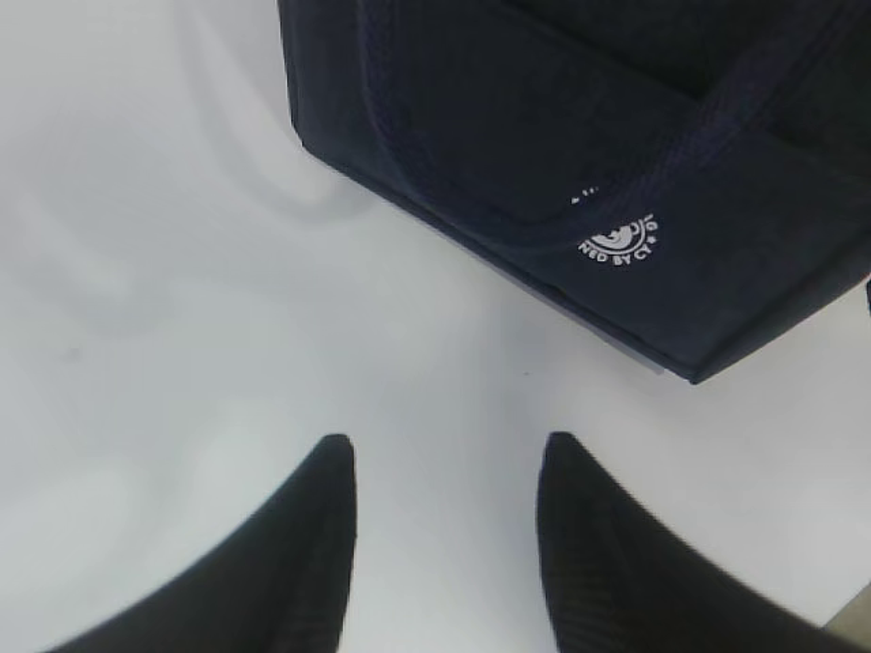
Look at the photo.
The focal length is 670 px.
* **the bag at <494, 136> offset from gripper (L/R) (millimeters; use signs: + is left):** -18
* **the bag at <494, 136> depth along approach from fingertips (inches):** 5.8
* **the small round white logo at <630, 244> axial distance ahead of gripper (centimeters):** 13.3
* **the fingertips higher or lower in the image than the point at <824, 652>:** higher
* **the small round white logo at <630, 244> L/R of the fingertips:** right
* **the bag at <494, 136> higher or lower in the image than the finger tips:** higher
